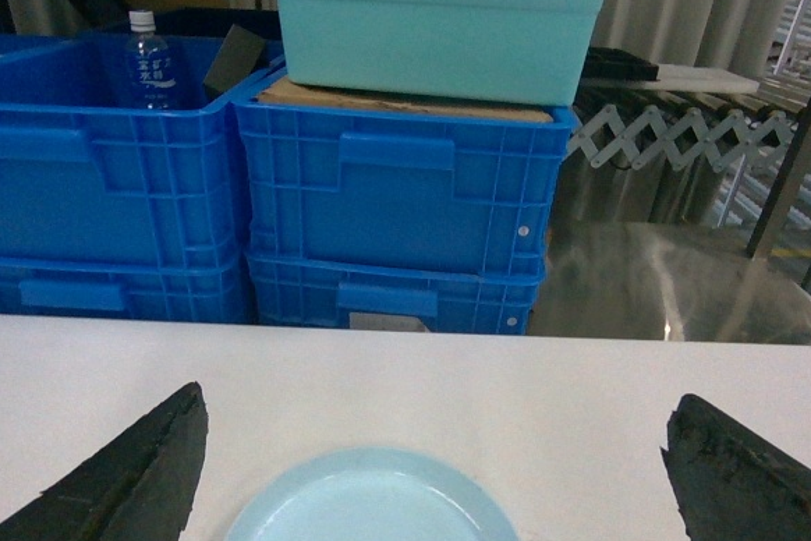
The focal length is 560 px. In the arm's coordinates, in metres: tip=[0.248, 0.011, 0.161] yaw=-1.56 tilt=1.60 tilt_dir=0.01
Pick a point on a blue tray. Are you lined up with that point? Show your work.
Blue tray: pixel (375, 534)
Where the gripper would land if lowered straight down: below the image
Error right in the image ≈ -0.009 m
Error up in the image ≈ 0.163 m
Image right, in the arm's axes = (cos(yaw), sin(yaw)) = (cos(-1.56), sin(-1.56)) = (0.011, -1.000)
Image up, in the arm's axes = (-sin(yaw), cos(yaw)) = (1.000, 0.011)
Move = error right × image right + error up × image up = -0.009 × (0.011, -1.000) + 0.163 × (1.000, 0.011) = (0.163, 0.011) m
Target = tip + move = (0.248, 0.011) + (0.163, 0.011) = (0.411, 0.022) m
Distance to move = √(0.163² + 0.011²) = 0.163 m
Lined up (within 0.02 m)? 0.163 ≥ 0.02, so no
